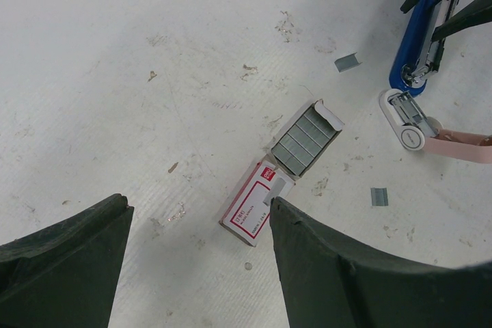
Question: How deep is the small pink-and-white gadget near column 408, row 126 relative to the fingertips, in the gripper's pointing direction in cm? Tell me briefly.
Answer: 13.4 cm along the approach axis.

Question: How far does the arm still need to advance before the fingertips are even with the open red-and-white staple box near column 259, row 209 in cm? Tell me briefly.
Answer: About 4.9 cm.

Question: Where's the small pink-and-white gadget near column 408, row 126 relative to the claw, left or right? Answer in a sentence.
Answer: It's right for the small pink-and-white gadget near column 408, row 126.

